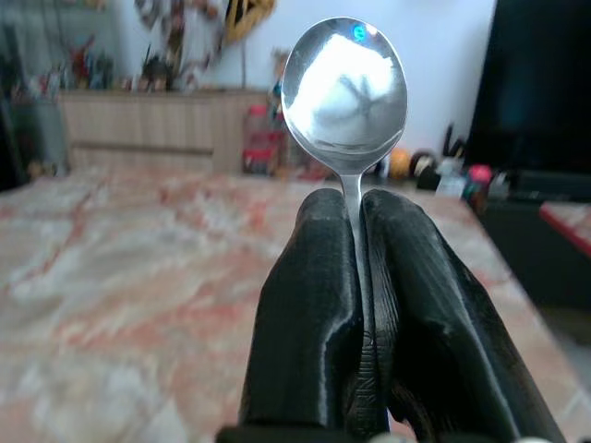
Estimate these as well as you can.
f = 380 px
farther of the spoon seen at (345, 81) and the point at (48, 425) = The point at (48, 425)
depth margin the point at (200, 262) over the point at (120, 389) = 8 inches
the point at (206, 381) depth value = 12 inches
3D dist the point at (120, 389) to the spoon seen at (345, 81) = 11 inches
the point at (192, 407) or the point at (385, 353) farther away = The point at (192, 407)
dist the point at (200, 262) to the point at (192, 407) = 9 inches
